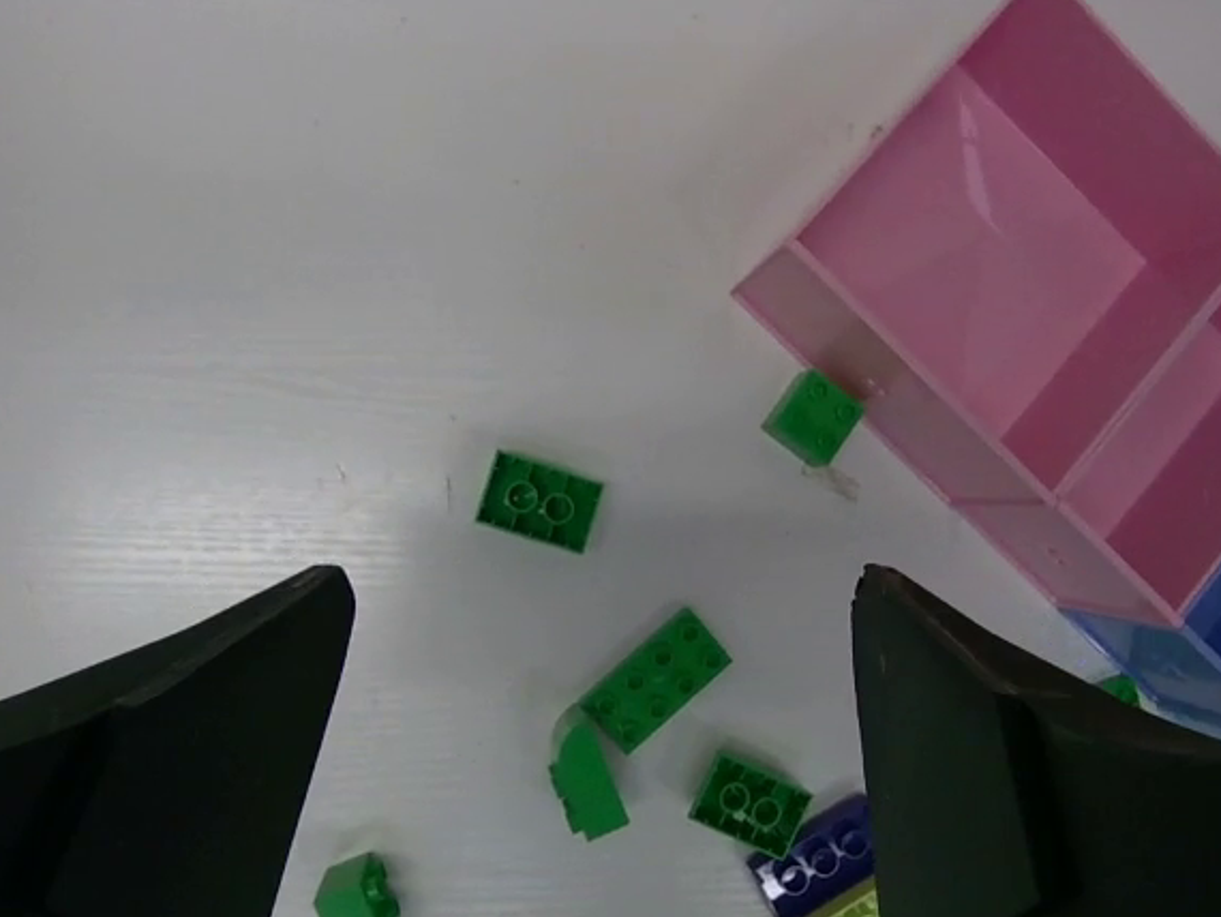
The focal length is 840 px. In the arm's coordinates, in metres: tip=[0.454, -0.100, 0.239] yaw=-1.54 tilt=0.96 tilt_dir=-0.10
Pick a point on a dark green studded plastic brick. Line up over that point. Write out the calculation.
Dark green studded plastic brick: pixel (680, 660)
Spot straight below the gripper: (506, 567)
Gap right in the picture ~ 0.076 m
Gap up in the picture ~ -0.040 m
Picture right, in the arm's axes = (cos(yaw), sin(yaw)) = (cos(-1.54), sin(-1.54)) = (0.031, -1.000)
Picture up, in the arm's axes = (-sin(yaw), cos(yaw)) = (1.000, 0.031)
Move = gap right * picture right + gap up * picture up = 0.076 * (0.031, -1.000) + (-0.040) * (1.000, 0.031) = (-0.038, -0.077) m
Target = tip + move = (0.454, -0.100) + (-0.038, -0.077) = (0.416, -0.177) m
Distance to move = sqrt((-0.038)**2 + (-0.077)**2) = 0.086 m
Lined up before moving (within 0.02 m)? 0.086 >= 0.02, so no
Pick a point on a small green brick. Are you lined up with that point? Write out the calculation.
Small green brick: pixel (812, 418)
Spot straight below the gripper: (506, 567)
Gap right in the picture ~ 0.132 m
Gap up in the picture ~ 0.065 m
Picture right, in the arm's axes = (cos(yaw), sin(yaw)) = (cos(-1.54), sin(-1.54)) = (0.031, -1.000)
Picture up, in the arm's axes = (-sin(yaw), cos(yaw)) = (1.000, 0.031)
Move = gap right * picture right + gap up * picture up = 0.132 * (0.031, -1.000) + 0.065 * (1.000, 0.031) = (0.069, -0.130) m
Target = tip + move = (0.454, -0.100) + (0.069, -0.130) = (0.523, -0.230) m
Distance to move = sqrt(0.069**2 + (-0.130)**2) = 0.147 m
Lined up (within 0.02 m)? 0.147 >= 0.02, so no
